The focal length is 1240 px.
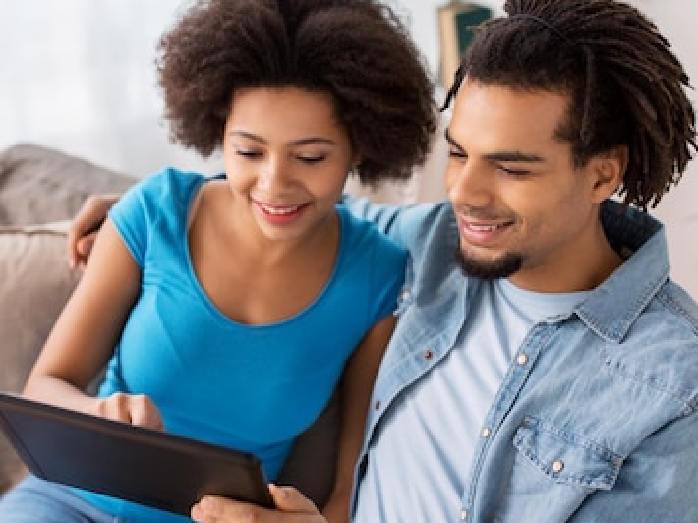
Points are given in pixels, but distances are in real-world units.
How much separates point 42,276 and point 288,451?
1.42ft

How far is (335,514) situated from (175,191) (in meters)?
0.45

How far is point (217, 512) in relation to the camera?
3.73ft

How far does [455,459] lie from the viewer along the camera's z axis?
139 centimetres

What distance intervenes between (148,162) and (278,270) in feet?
4.00

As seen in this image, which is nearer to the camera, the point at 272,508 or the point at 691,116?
the point at 272,508

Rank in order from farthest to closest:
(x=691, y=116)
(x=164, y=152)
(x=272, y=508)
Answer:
(x=164, y=152) > (x=691, y=116) > (x=272, y=508)

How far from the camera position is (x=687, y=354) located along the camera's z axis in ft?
4.08

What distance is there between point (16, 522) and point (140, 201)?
1.40 ft

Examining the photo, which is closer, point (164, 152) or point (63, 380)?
point (63, 380)

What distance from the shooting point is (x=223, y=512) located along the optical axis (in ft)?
3.72

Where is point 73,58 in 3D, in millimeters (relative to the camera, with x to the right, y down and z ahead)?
(-554, -410, 2498)

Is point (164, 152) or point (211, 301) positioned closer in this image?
point (211, 301)

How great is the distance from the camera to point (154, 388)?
1520 millimetres

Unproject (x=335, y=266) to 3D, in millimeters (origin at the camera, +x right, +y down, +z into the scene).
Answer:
(-17, 6, 1542)

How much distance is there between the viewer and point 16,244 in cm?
176

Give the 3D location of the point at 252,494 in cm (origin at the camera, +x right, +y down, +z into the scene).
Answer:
(-9, 21, 112)

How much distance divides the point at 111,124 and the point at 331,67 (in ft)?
4.16

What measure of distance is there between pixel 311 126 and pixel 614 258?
0.37m

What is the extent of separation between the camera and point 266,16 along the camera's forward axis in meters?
1.43

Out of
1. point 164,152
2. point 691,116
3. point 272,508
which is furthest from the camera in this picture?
point 164,152

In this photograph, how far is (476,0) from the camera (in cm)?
273

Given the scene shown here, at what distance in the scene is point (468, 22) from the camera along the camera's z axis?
2.69 metres
